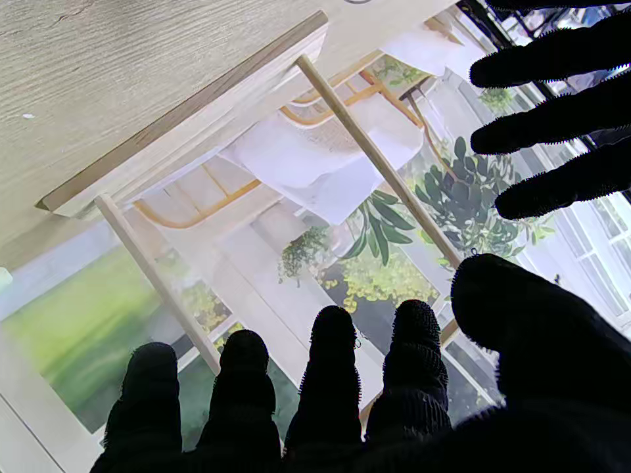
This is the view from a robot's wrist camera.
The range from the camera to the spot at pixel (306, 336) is 53.2cm.
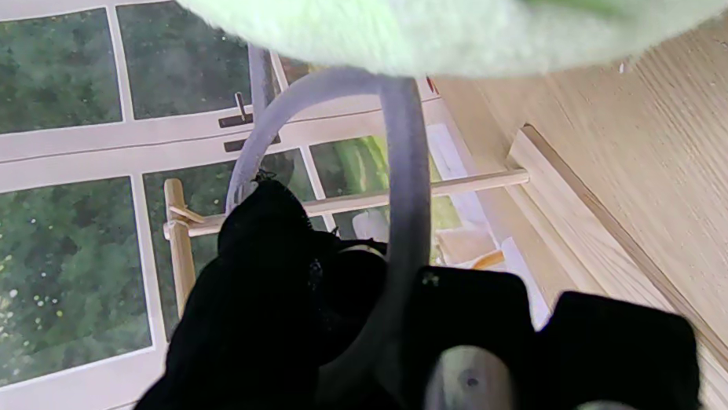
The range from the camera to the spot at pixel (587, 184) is 37.9cm.
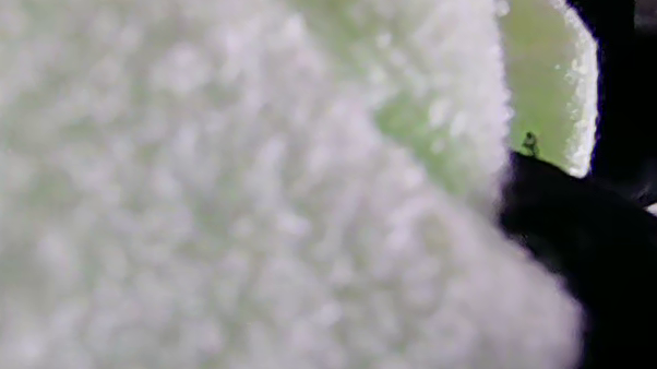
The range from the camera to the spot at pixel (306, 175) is 5.5cm.
